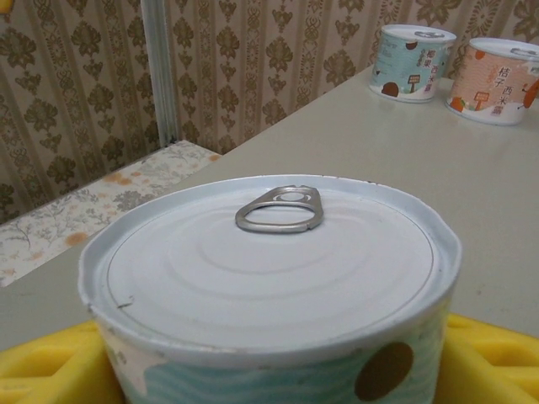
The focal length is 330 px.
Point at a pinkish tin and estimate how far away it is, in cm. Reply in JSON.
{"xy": [501, 80], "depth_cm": 29.6}
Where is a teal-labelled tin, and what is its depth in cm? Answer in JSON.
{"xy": [269, 278], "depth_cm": 6.2}
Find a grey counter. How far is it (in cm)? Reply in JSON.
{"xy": [362, 143], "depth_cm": 26.5}
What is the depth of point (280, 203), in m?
0.09
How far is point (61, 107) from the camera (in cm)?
73.1
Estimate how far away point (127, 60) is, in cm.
82.2
